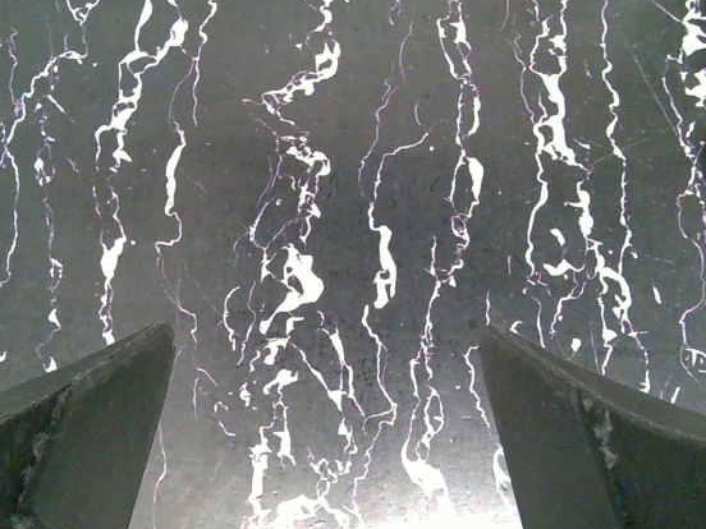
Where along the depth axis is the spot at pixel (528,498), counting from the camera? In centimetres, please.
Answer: 11.4 centimetres
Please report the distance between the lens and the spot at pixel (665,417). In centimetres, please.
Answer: 8.1 centimetres
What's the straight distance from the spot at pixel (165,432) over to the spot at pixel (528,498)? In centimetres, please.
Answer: 25.2 centimetres
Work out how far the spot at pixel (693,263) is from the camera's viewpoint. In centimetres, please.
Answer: 32.0 centimetres
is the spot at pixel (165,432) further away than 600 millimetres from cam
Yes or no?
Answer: No
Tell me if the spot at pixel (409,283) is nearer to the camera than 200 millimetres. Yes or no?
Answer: No
